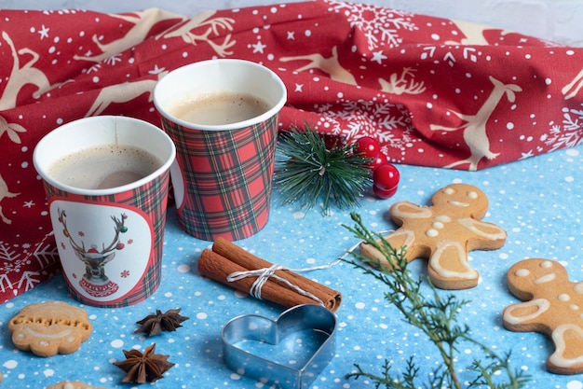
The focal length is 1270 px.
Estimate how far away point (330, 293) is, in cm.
68.8
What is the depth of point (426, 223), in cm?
73.3
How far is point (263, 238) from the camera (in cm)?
74.3
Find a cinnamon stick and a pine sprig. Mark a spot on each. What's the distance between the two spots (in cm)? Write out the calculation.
Cinnamon stick: at (289, 275), depth ~ 70.1 cm
Pine sprig: at (318, 171), depth ~ 76.3 cm
Gap across the image ~ 6.1 cm
Depth gap = 76.3 - 70.1 = 6.2 cm
Straight-line distance = sqrt(gap across the image**2 + depth gap**2) = sqrt(6.1**2 + 6.2**2) = 8.7 cm
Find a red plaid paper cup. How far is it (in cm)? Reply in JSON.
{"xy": [108, 214], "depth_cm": 65.4}
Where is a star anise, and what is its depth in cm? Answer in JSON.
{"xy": [143, 366], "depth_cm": 64.6}
